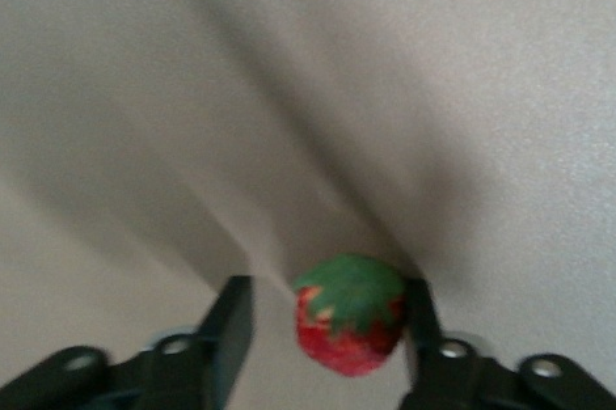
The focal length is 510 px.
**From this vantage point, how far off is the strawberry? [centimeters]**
13.4

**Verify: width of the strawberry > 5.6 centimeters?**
nope

